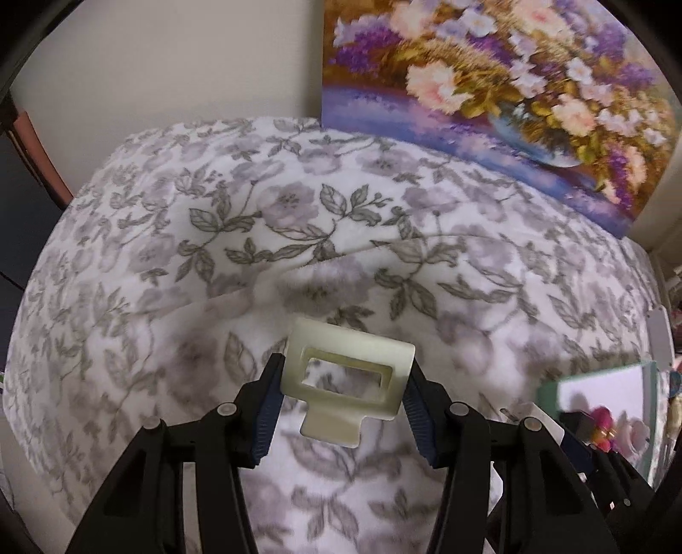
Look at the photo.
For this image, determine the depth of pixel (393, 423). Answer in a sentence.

It's roughly 0.175 m from the lens.

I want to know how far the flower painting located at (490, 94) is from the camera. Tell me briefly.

Roughly 0.214 m from the viewpoint.

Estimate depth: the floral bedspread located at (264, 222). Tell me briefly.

0.250 m or so.

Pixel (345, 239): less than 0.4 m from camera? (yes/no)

Yes.

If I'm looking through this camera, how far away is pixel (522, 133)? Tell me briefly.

0.238 m, roughly.

